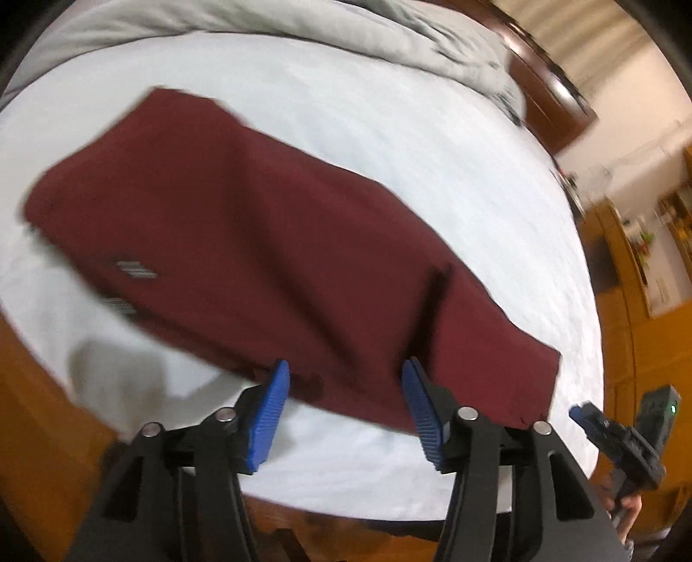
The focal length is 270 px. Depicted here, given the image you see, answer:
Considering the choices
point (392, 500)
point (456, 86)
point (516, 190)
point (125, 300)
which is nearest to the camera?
point (125, 300)

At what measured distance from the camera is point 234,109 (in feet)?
0.745

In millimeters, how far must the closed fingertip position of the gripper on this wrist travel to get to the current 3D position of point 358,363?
61

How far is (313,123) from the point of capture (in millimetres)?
279

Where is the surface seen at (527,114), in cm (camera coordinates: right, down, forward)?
(117.6, -113.7, 107.4)

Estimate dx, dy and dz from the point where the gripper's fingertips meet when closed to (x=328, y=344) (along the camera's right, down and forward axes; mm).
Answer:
(-10, 1, 53)

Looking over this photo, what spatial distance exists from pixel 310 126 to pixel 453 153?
320mm

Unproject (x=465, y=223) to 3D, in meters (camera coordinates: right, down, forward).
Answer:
(0.185, -0.107, 0.361)

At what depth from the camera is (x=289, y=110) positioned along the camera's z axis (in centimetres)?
26.8

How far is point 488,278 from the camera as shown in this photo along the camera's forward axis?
13.51 inches

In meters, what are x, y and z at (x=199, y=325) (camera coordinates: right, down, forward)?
(-0.091, 0.020, 0.150)

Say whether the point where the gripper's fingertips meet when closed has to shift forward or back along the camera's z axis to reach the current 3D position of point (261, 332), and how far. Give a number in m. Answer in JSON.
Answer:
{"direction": "forward", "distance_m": 0.036}

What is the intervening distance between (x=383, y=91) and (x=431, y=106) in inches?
6.65

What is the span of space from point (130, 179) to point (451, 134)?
1.963 ft

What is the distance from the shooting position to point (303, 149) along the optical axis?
254mm

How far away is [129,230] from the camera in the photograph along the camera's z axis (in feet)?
0.434

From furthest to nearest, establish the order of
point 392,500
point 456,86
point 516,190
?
point 456,86
point 516,190
point 392,500

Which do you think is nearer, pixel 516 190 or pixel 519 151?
pixel 516 190

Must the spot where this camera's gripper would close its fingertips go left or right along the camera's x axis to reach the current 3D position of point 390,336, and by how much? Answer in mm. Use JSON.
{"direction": "right", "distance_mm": 38}

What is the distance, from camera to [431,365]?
0.704ft

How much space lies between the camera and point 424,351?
0.709 ft

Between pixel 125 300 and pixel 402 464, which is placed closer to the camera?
pixel 125 300

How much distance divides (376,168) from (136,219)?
270mm

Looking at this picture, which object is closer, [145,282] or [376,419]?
[145,282]

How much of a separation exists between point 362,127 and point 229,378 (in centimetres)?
35.3

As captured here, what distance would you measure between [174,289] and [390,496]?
23.6 centimetres

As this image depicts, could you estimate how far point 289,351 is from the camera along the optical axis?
0.568 ft
